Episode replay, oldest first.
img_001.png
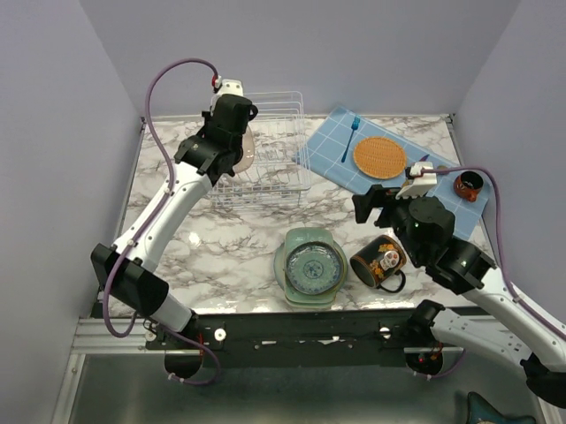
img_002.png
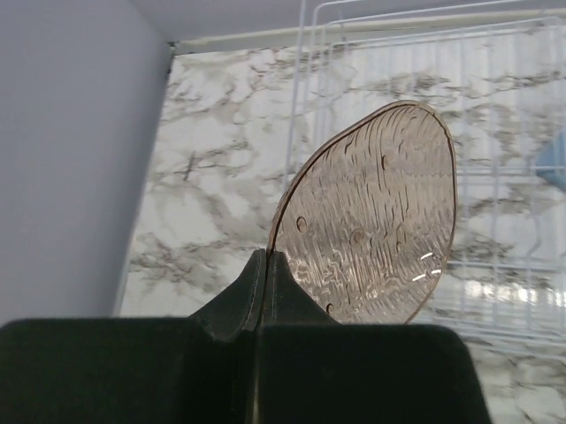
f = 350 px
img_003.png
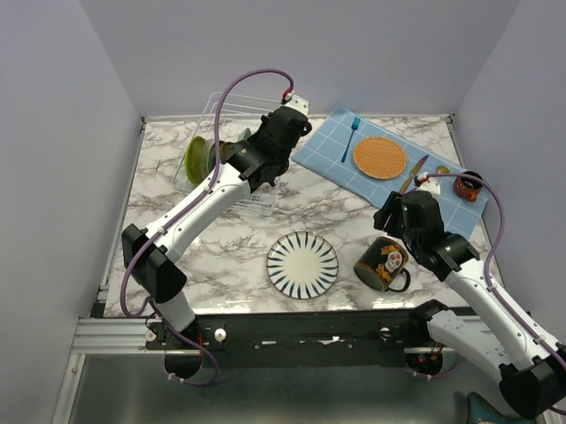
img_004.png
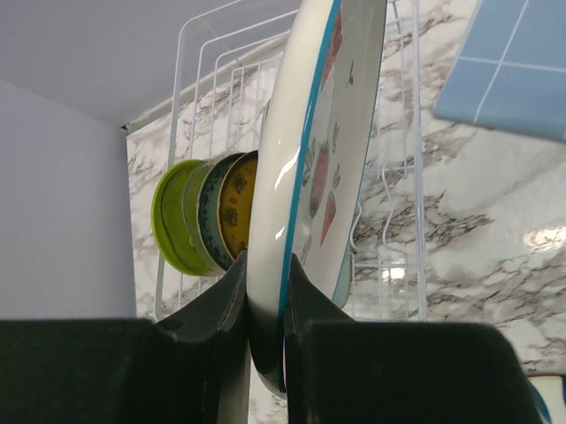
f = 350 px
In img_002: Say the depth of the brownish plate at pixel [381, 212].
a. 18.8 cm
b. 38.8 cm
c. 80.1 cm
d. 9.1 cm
a
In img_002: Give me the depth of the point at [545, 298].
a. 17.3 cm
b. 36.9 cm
b
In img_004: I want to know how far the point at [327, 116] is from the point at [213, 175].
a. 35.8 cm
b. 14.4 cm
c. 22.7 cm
c
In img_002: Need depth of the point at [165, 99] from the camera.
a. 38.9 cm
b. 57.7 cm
b
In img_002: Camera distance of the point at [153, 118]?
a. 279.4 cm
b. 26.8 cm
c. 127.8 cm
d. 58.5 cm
d
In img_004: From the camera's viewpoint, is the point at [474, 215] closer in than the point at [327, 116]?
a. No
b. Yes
a
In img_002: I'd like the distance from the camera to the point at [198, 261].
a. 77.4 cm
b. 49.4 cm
b
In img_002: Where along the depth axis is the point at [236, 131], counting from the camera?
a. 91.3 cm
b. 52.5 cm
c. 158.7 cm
b
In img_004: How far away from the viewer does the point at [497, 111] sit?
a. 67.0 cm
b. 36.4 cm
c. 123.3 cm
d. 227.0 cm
b
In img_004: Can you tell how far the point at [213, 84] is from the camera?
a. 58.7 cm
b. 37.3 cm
a
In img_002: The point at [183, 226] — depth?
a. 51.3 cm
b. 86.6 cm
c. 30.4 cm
a
